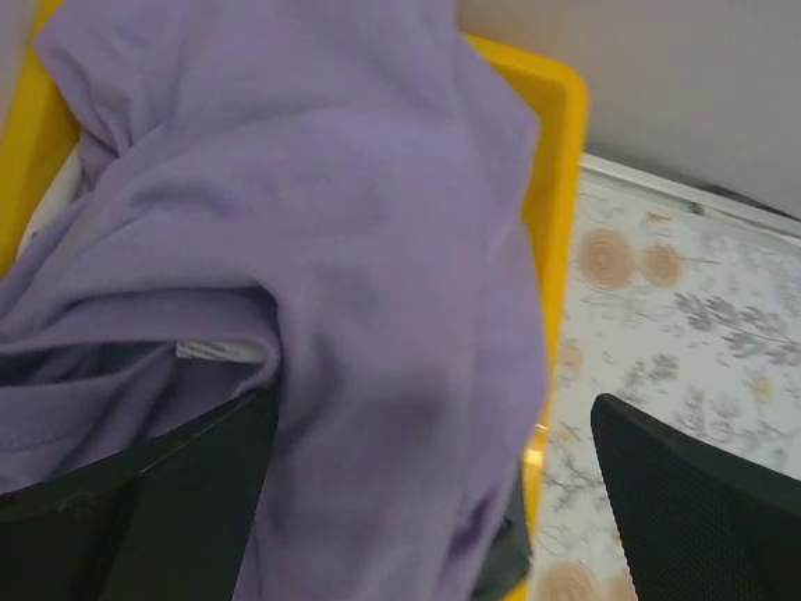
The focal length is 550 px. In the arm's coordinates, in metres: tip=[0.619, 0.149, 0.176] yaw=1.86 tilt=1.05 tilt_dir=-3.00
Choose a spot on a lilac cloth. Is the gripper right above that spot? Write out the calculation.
Lilac cloth: at (308, 166)
Going straight down, the gripper lands at: (416, 407)
Offset right in the picture: about -0.034 m
Offset up in the picture: about 0.074 m
Picture right, in the arm's axes = (cos(yaw), sin(yaw)) = (cos(1.86), sin(1.86)) = (-0.285, 0.958)
Picture up, in the arm's axes = (-sin(yaw), cos(yaw)) = (-0.958, -0.285)
Move = offset right * picture right + offset up * picture up = -0.034 * (-0.285, 0.958) + 0.074 * (-0.958, -0.285) = (-0.061, -0.054) m
New position = tip + move = (0.619, 0.149) + (-0.061, -0.054) = (0.558, 0.095) m
Length of the move = sqrt((-0.061)^2 + (-0.054)^2) = 0.081 m
Lined up (within 0.02 m)? 0.081 >= 0.02, so no
